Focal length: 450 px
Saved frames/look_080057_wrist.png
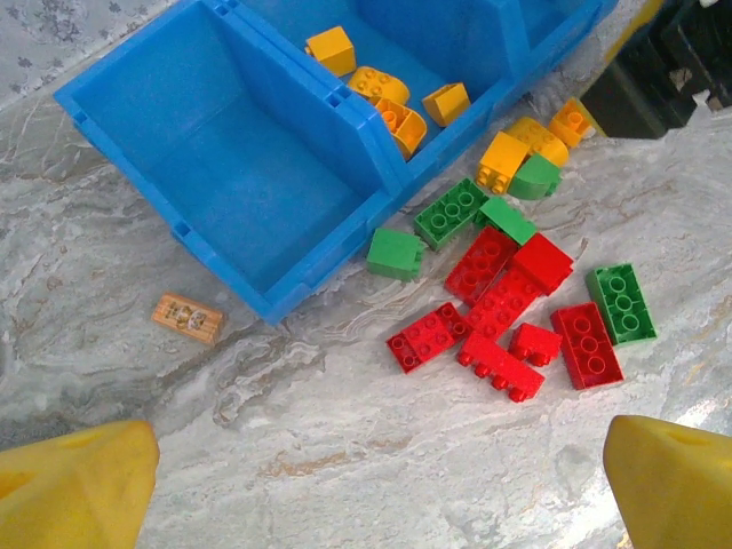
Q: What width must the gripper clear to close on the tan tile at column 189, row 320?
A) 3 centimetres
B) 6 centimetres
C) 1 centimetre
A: A
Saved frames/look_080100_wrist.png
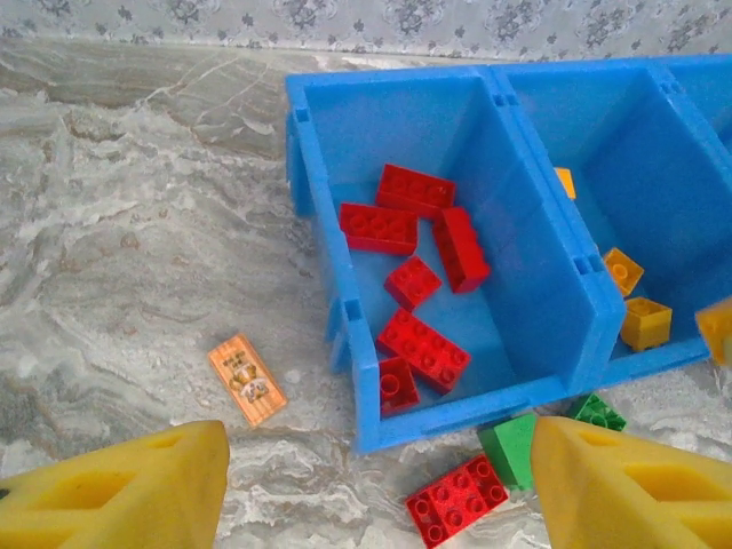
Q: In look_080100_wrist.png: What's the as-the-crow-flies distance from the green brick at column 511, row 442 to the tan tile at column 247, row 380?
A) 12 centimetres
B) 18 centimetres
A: B
